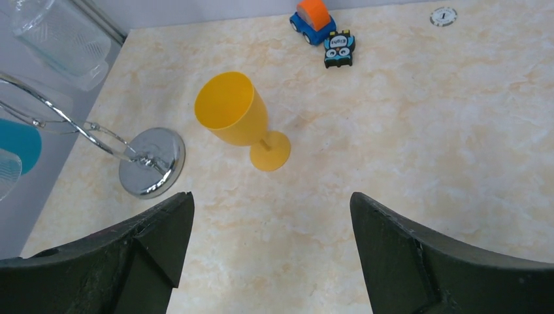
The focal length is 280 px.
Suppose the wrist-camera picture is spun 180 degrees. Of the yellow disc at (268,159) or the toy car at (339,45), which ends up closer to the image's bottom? The toy car
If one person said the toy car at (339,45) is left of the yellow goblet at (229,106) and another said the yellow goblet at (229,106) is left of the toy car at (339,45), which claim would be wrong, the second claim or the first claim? The first claim
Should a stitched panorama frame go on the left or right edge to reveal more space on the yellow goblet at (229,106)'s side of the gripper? Left
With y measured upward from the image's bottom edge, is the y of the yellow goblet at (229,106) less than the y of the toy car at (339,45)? Yes
